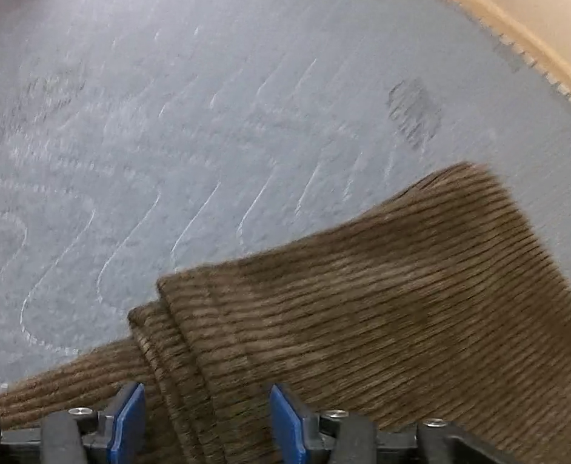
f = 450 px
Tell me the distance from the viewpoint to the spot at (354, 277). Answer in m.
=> 0.275 m.
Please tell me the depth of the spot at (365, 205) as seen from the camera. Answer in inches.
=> 15.7 in.
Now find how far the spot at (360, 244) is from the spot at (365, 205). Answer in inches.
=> 4.4 in.
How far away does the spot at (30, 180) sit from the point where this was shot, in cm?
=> 32.4 cm.
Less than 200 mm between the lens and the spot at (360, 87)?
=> No.
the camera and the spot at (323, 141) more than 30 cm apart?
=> Yes.
